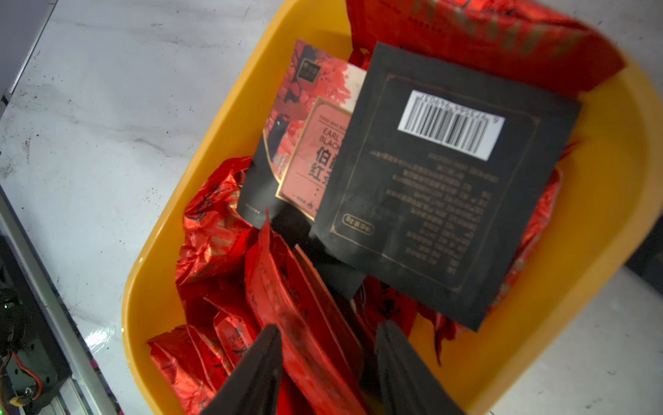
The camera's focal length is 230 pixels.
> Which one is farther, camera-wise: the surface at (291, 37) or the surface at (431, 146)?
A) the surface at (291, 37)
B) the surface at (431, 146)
A)
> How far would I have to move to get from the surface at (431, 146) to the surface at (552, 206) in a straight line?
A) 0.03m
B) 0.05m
B)
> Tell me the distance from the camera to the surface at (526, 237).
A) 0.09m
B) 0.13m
A)
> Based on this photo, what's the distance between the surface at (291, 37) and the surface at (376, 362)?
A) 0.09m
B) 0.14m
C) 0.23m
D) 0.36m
B)
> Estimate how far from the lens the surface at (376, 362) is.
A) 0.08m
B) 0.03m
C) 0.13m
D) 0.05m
A)
